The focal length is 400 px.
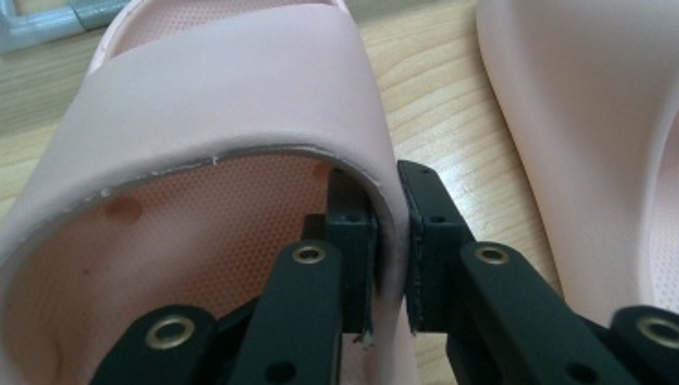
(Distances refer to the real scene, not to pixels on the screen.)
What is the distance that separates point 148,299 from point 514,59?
0.521 feet

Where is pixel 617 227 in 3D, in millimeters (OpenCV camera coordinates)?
(84, 11, 116)

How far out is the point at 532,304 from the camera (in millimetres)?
60

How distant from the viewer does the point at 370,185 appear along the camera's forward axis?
0.082m

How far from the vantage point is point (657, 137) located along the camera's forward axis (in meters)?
0.103

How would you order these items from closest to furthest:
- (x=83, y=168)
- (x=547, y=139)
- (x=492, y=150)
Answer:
(x=83, y=168) → (x=547, y=139) → (x=492, y=150)

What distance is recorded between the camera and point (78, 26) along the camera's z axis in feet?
0.593

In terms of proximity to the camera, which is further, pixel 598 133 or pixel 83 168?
pixel 598 133

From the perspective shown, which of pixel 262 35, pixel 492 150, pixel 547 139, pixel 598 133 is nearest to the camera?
pixel 262 35

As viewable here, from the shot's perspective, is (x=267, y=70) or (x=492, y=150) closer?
(x=267, y=70)

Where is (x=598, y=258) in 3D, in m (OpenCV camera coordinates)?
(0.081, 0.021, 0.120)

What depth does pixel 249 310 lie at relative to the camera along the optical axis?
7.2 cm

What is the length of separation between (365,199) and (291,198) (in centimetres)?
5.4

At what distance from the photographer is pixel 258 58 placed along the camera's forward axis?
0.090m

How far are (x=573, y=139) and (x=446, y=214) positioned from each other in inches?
3.00

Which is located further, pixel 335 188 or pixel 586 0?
pixel 586 0

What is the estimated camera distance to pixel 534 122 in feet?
0.486

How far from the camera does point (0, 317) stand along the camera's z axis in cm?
7.8

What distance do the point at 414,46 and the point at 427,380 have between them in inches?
5.72

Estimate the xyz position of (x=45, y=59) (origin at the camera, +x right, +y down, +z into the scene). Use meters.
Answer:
(-0.126, -0.057, 0.176)

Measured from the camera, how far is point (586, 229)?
0.125 m

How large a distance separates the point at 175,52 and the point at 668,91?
12.2 centimetres

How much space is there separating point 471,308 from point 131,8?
137mm
